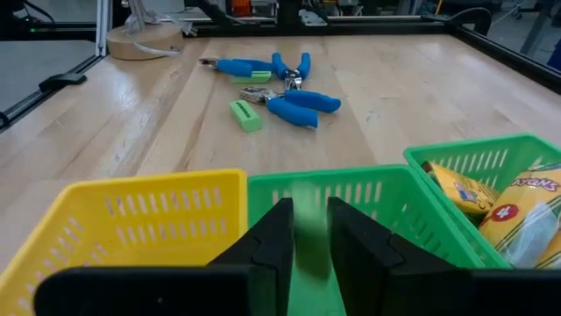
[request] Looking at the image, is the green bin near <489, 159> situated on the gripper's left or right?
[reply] right
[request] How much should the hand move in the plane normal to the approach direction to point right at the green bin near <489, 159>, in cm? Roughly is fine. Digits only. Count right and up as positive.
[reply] [15, -2]
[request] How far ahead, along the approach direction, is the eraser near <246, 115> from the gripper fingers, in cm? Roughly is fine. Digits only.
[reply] 23
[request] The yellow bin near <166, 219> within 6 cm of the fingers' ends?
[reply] No.
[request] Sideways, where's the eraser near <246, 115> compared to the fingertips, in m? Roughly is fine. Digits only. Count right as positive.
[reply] -0.05
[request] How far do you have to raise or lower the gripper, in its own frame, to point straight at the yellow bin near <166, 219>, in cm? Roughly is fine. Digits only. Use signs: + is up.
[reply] -5
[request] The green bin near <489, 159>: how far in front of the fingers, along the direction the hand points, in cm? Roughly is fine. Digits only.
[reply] 11
